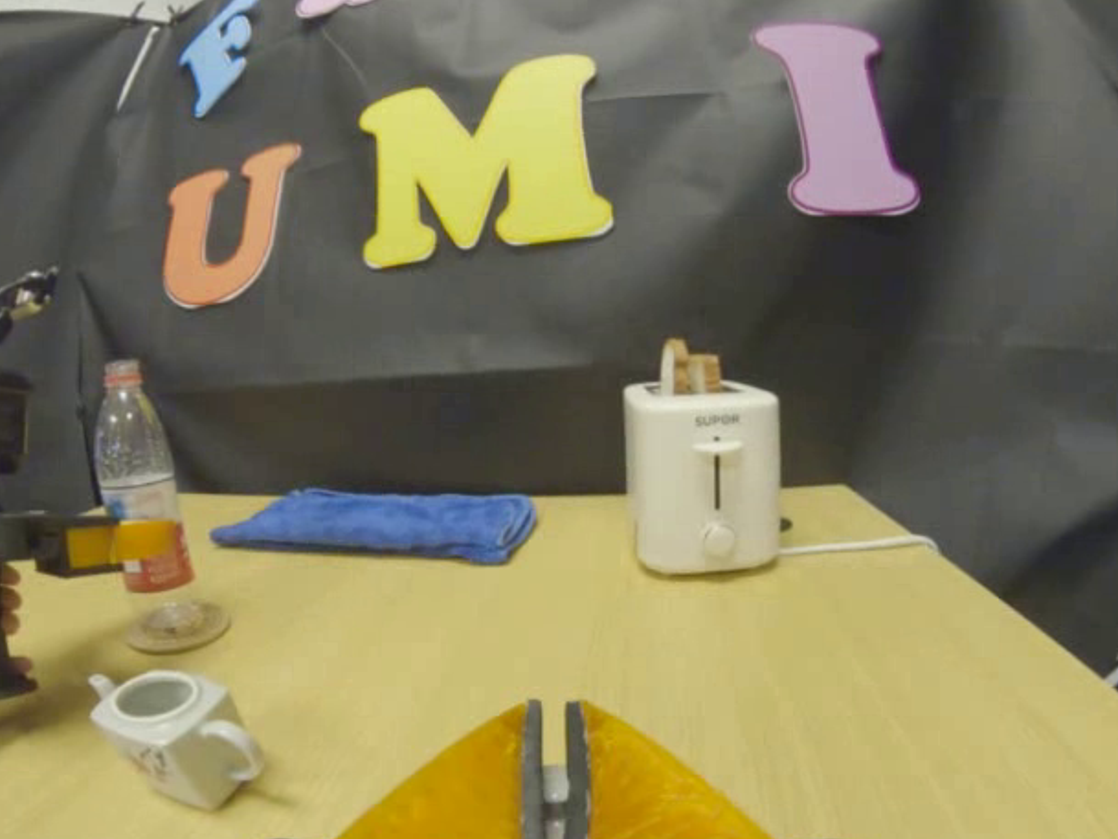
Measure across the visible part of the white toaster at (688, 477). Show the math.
Physical span ≈ 12.6 cm
Edges: (627, 479), (779, 476)
Span in the image = sqrt((779 - 627)^2 + (479 - 476)^2) = 152 px
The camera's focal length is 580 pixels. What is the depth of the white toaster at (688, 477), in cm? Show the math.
Depth = focal length * physical span / span in the image = 580 * 12.6 / 152 = 48.1 cm
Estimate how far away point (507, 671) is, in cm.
34.3
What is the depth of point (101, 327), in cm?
89.1
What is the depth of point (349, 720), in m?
0.284
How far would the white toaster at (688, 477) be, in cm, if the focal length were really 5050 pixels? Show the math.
Depth = focal length * physical span / span in the image = 5050 * 12.6 / 152 = 418.6 cm
